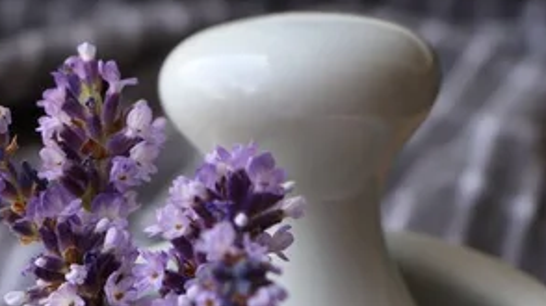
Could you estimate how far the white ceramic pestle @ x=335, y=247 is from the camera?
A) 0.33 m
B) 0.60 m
A
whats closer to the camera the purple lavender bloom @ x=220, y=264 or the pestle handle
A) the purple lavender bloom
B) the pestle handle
A
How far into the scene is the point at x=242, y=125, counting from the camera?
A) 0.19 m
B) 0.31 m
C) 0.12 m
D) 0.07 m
B
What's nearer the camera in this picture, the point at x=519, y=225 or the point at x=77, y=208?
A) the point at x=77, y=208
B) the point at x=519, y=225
A
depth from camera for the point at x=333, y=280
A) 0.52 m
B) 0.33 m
B
